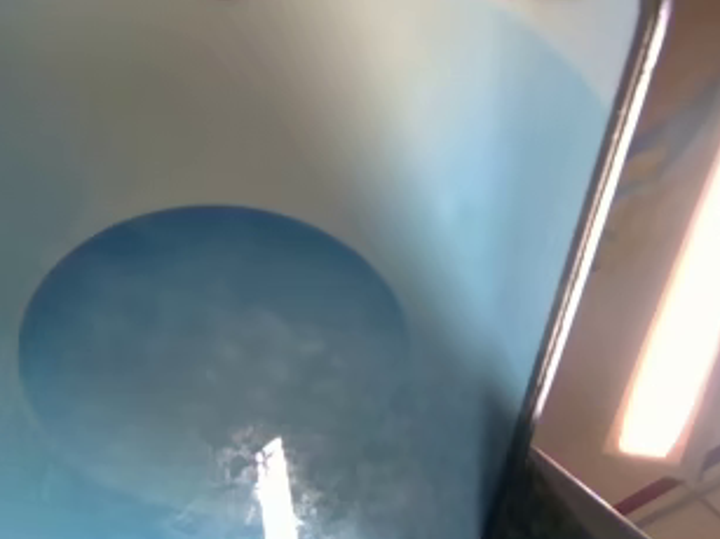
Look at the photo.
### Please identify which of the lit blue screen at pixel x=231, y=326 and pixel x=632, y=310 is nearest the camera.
the lit blue screen at pixel x=231, y=326

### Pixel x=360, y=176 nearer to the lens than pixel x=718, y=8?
yes

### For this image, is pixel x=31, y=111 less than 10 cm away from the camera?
yes

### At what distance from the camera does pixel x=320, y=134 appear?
approx. 7.1 cm

